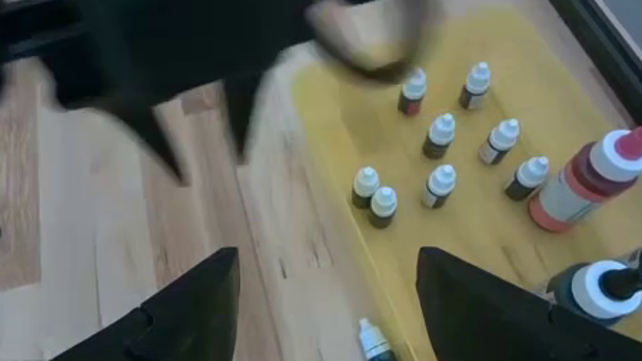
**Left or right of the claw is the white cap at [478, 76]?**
right

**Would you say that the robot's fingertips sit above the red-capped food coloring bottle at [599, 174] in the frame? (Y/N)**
N

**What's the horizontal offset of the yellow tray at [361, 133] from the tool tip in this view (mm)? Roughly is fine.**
right by 53

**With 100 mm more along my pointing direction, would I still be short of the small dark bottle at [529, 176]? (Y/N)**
Y

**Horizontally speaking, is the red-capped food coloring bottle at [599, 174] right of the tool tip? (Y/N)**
Y

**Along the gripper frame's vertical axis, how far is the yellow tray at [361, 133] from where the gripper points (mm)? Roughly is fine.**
down by 40

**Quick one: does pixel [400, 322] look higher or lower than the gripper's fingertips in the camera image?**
lower

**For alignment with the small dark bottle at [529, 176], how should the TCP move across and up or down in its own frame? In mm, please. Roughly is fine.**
right by 164, down by 55

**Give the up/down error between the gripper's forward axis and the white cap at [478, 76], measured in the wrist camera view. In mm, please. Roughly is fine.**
up by 8

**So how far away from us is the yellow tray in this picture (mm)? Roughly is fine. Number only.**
388

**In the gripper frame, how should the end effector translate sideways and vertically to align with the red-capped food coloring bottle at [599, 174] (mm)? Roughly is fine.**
right by 177, down by 34

